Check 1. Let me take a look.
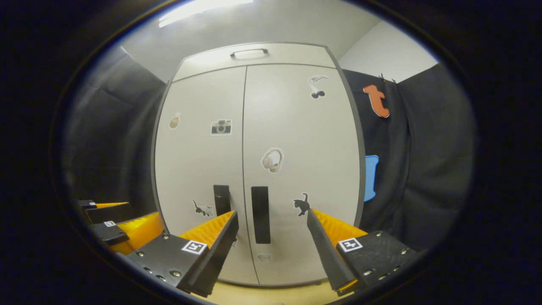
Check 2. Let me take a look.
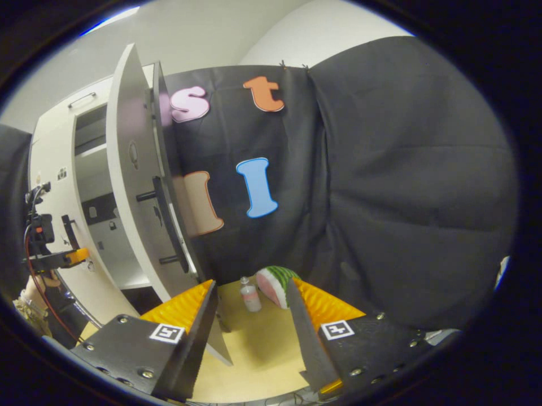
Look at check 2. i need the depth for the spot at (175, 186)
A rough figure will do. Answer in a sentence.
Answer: The distance between the camera and the spot at (175, 186) comes out to 15 inches.
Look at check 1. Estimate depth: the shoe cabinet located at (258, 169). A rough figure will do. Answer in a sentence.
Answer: The distance between the camera and the shoe cabinet located at (258, 169) comes out to 10 inches.
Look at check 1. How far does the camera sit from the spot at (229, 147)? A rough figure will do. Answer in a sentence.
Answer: Looking through the camera, the spot at (229, 147) is about 11 inches away.
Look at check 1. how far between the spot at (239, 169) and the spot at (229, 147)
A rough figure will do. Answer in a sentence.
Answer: The direct distance between the spot at (239, 169) and the spot at (229, 147) works out to 2 inches.
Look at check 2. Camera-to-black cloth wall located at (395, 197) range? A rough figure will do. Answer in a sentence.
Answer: In camera coordinates, the black cloth wall located at (395, 197) has a depth of 21 inches.
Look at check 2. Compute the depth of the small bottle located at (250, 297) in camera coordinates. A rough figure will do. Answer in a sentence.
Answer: From the lens, the small bottle located at (250, 297) is about 23 inches away.
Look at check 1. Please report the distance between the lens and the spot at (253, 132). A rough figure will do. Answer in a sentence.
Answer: Measured from the camera, the spot at (253, 132) is 11 inches away.
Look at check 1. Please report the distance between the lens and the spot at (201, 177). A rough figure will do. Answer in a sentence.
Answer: The distance between the camera and the spot at (201, 177) comes out to 11 inches.
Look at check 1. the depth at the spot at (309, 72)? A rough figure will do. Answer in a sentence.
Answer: The distance between the camera and the spot at (309, 72) comes out to 11 inches.
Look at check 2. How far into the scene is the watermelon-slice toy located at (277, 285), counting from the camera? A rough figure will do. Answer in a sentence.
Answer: The depth of the watermelon-slice toy located at (277, 285) is 23 inches.
